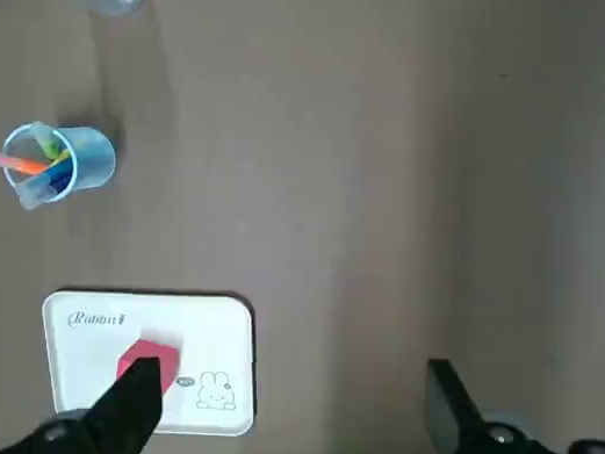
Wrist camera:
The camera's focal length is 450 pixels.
**Let me know the depth of the point at x=235, y=353.**
Depth: 66.1 cm.

**Looking at this photo, is the point at x=132, y=368 or the point at x=144, y=130 farther from where the picture was taken?**
The point at x=144, y=130 lies farther out.

**How far does the red foam block located at x=168, y=357 lie from the point of view of this shot?**
The depth is 65.8 cm.

**Could you estimate how much farther the point at x=377, y=434 is from the camera than the point at x=174, y=47?**
It's 9.3 cm farther away.

**In this picture, how far from the camera is the point at x=587, y=145?**
Maybe 55.5 cm.

**What distance is there between the red foam block located at x=168, y=357 and the point at x=377, y=434?**
Looks like 32.9 cm.

**Work out how far the point at x=473, y=341 is from the camera's viewpoint.**
About 62.5 cm.

